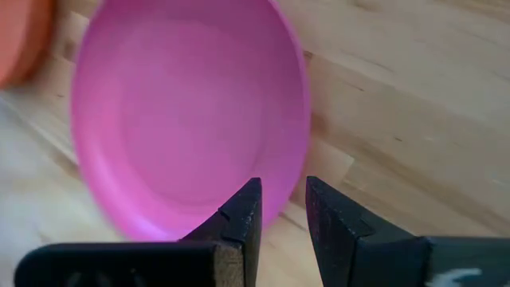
Q1. Moving forward 20 centimetres along where it's aimed, does the hand stay short of the orange plate @ (25,14)? Reply YES or NO.
A1. NO.

Q2. Say the move that gets the fingers lined up with the orange plate @ (25,14). (Unit: centimetres)
A2. Left 21.0 centimetres and up 8.2 centimetres.

